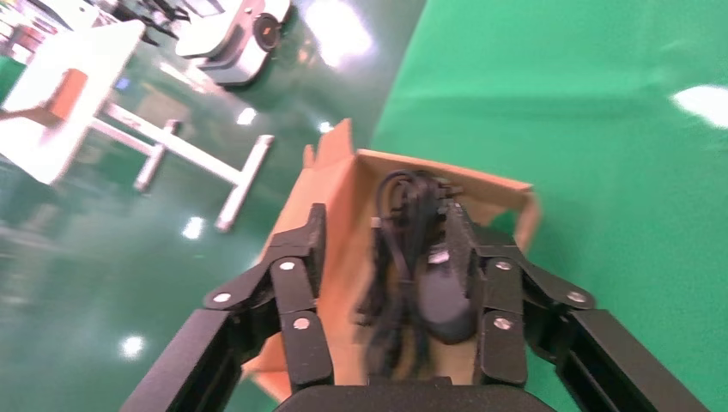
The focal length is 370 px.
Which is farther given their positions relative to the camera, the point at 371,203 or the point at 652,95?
the point at 371,203

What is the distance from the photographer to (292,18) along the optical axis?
1922 mm

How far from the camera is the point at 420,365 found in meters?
0.315

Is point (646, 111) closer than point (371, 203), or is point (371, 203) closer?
point (646, 111)

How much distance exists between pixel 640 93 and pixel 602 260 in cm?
14.8

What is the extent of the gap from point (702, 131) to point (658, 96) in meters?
0.043

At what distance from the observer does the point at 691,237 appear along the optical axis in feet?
0.862

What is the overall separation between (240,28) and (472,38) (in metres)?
1.644

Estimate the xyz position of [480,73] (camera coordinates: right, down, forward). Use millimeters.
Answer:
(123, -147, 398)

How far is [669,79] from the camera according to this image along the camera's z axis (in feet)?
0.997

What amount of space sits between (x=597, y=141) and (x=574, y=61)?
0.088 m

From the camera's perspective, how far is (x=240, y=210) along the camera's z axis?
157.5 cm

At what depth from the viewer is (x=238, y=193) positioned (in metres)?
1.598

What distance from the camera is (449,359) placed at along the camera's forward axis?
0.310 m

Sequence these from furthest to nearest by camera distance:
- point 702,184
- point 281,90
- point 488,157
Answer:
point 281,90, point 488,157, point 702,184

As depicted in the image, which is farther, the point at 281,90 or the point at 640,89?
the point at 281,90

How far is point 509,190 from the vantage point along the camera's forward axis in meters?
0.299

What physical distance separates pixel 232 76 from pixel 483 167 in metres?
1.813

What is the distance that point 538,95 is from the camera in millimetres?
356

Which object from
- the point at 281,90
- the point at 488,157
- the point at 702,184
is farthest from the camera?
the point at 281,90

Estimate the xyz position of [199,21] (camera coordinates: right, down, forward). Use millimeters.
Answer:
(-816, -936, 1827)

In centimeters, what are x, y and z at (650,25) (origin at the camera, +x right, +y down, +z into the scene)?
(25.1, -16.3, 32.6)

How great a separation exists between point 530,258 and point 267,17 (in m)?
1.881
